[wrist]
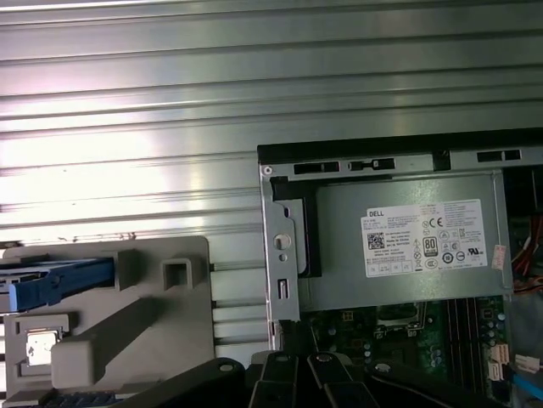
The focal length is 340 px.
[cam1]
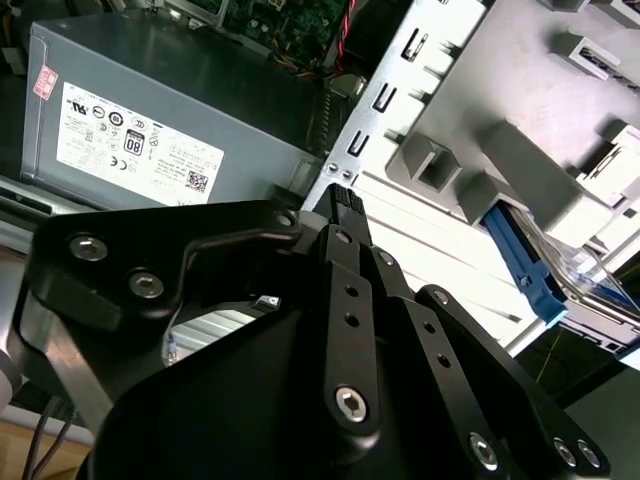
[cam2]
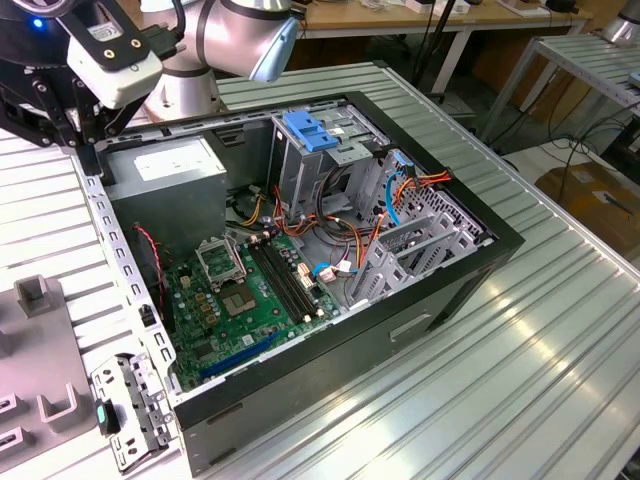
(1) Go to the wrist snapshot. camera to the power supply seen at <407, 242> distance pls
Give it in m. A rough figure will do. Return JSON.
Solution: {"estimate_m": 0.21}
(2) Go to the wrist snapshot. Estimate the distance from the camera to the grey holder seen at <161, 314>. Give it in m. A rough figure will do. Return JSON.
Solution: {"estimate_m": 0.36}
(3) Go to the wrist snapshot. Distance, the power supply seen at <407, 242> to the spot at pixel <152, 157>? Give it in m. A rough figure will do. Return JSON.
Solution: {"estimate_m": 0.28}
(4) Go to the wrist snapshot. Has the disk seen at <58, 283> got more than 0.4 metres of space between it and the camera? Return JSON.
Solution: {"estimate": false}
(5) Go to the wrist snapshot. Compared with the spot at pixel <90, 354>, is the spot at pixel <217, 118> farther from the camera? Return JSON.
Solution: {"estimate": true}
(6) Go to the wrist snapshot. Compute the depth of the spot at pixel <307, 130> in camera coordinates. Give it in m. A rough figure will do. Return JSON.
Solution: {"estimate_m": 0.37}
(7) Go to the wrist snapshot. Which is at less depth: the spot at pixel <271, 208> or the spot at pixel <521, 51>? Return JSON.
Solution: {"estimate": "spot at pixel <271, 208>"}
